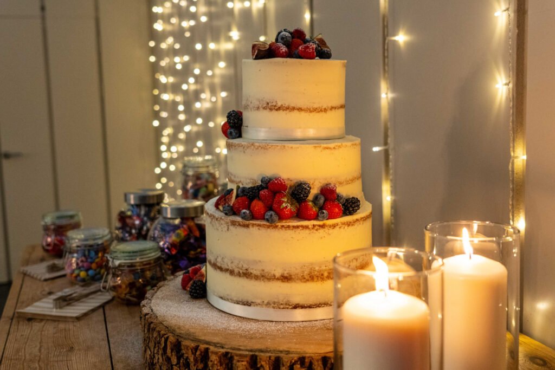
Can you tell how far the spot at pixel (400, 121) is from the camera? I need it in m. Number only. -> 1.57
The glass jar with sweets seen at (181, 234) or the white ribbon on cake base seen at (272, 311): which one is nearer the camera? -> white ribbon on cake base
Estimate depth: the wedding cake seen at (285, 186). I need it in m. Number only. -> 1.33
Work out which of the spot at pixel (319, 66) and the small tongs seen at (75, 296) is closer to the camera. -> spot at pixel (319, 66)
